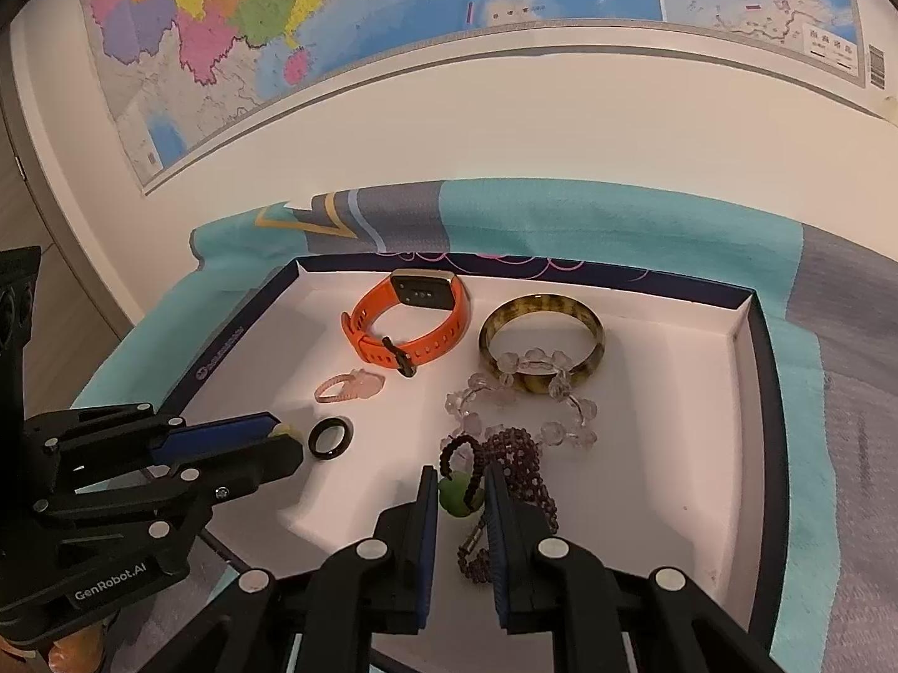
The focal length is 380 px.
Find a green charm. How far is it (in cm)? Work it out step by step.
Position in the image: (450, 487)
Endpoints: (459, 471), (463, 517)
Size in pixels = √((463 − 459)² + (517 − 471)²) = 46 px
True size ≈ 1.6 cm
Distance from the camera = focal length × true size ÷ size in pixels = 380 × 1.6 ÷ 46 = 13.2 cm
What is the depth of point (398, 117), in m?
0.236
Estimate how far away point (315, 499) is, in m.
0.157
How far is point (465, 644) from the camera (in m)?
0.107
